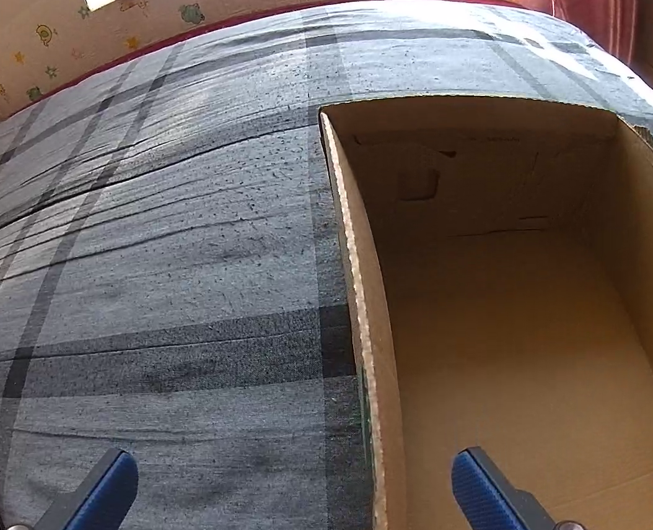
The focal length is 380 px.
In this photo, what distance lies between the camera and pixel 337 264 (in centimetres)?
28.4

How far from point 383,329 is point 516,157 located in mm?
179

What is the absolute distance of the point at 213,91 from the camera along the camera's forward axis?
21.63 inches

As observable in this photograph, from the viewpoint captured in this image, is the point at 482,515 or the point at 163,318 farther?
the point at 163,318

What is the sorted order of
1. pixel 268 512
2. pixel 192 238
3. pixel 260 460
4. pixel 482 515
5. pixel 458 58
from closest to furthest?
pixel 482 515, pixel 268 512, pixel 260 460, pixel 192 238, pixel 458 58

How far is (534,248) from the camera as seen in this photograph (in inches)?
10.67

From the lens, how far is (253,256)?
30.4 centimetres

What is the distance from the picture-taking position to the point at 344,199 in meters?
0.16

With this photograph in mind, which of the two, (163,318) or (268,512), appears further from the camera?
(163,318)

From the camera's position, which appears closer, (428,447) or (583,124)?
(428,447)

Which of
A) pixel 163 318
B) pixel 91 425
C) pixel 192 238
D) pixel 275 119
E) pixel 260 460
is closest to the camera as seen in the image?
pixel 260 460

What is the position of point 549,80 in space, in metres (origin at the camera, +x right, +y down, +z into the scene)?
(0.353, -0.311, 0.480)

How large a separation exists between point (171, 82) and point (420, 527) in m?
0.74

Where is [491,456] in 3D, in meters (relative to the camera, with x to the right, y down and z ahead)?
(0.096, 0.101, 0.179)

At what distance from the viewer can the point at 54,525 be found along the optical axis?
0.05m

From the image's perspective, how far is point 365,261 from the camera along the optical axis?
149 millimetres

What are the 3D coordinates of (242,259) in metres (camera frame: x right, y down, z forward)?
(-0.067, -0.005, 0.304)

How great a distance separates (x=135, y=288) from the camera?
0.991 feet

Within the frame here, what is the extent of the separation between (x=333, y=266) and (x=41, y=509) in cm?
28.8

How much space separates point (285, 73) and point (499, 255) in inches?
17.36

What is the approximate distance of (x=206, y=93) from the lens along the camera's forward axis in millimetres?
548

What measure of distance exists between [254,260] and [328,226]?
65mm

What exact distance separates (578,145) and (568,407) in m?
0.18
